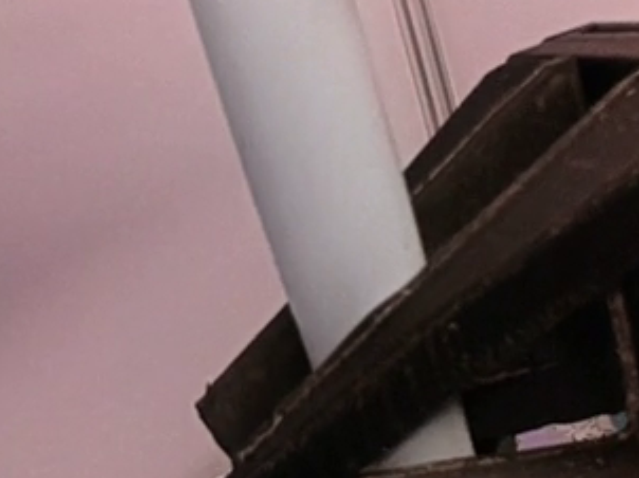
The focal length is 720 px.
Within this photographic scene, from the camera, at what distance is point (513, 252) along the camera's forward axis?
7.6 centimetres

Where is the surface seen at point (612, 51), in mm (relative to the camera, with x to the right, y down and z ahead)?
(43, -29, 100)

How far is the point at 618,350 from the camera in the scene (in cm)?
9.4

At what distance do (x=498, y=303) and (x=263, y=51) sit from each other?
0.038 m

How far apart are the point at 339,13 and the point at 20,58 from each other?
53.2 cm

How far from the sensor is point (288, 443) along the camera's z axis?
82 millimetres

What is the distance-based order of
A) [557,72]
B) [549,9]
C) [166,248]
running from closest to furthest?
[557,72] → [166,248] → [549,9]

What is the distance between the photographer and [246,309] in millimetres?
692

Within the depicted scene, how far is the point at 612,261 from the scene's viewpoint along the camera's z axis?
0.075m

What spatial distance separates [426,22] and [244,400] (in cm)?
76.5

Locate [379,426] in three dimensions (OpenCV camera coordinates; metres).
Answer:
(0.007, 0.022, 0.081)

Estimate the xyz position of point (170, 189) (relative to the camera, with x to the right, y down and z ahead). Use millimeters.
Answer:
(-132, -45, 634)

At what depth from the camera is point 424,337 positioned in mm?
78

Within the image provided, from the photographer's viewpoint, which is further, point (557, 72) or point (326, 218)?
point (557, 72)

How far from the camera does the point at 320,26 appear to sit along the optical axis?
7.8 centimetres

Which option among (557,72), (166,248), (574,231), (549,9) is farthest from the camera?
(549,9)

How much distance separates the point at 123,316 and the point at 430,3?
1.611ft

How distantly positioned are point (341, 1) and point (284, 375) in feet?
0.181

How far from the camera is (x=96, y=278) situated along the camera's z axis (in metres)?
0.592

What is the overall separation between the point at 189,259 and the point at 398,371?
584 millimetres

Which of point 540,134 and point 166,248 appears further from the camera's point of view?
point 166,248

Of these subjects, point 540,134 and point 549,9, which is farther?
point 549,9

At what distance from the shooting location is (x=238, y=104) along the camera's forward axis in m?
0.082
